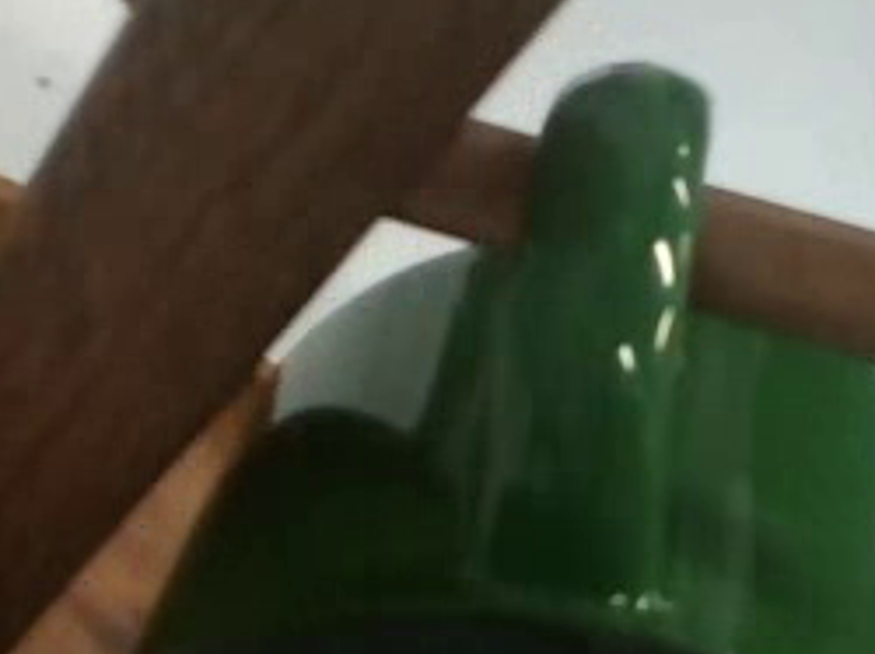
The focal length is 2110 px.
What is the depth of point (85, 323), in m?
0.175
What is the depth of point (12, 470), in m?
0.193
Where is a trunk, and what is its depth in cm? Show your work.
Pixel: (278, 141)
Endpoints: (110, 50), (351, 247)
Span in the image = √((351 − 110)² + (247 − 50)²) = 311 px
Actual span ≈ 2.2 cm
Depth = focal length × actual span ÷ span in the image = 2110 × 2.2 ÷ 311 = 14.9 cm
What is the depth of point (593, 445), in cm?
14.0
